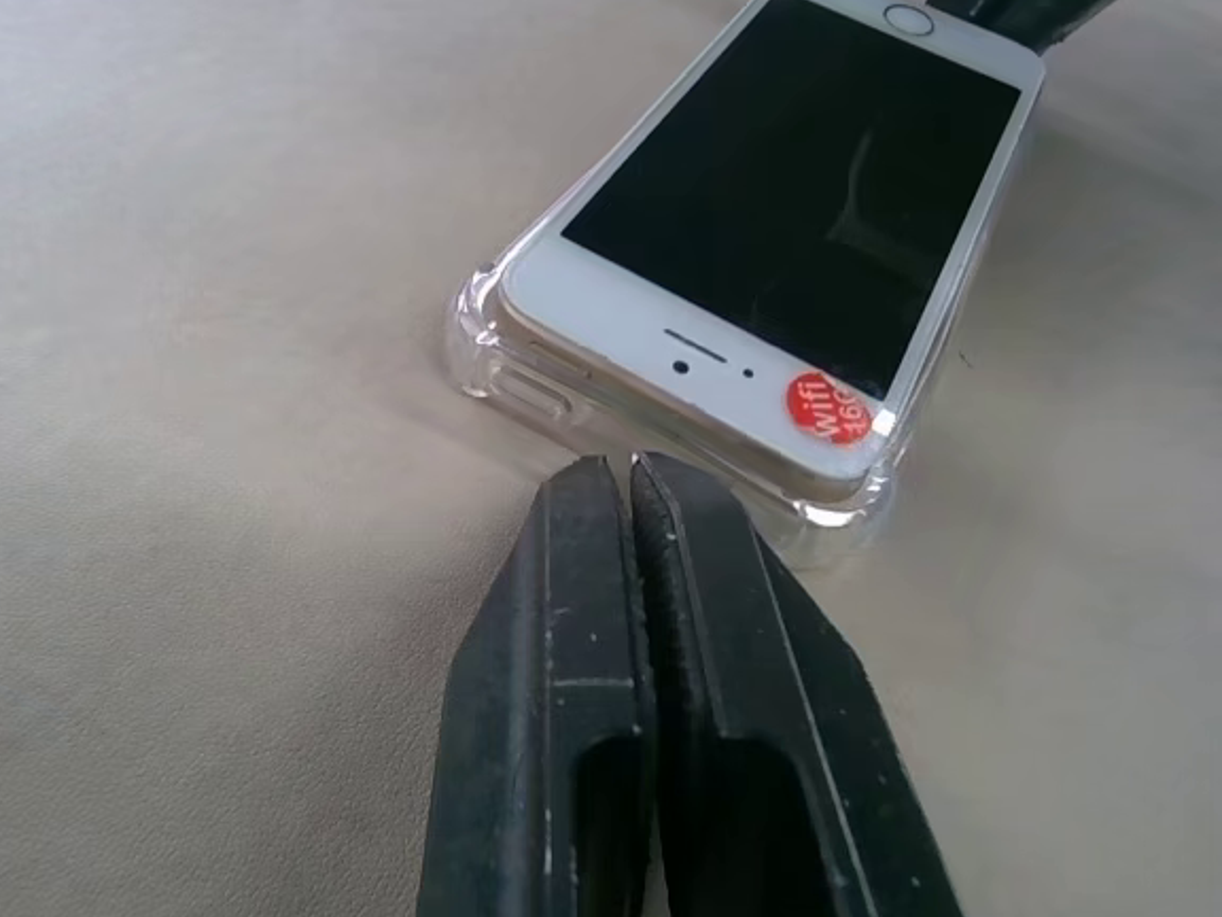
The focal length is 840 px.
Query: What is the 3D position of the round red sticker relative to the camera, given as x, y, z in m with axes x forward, y left, z up?
Result: 0.107, -0.037, 0.005
Query: how far is the white smartphone from the camera along each axis (x forward, y left, z up)? give three numbers in m.
Result: 0.122, -0.032, 0.028
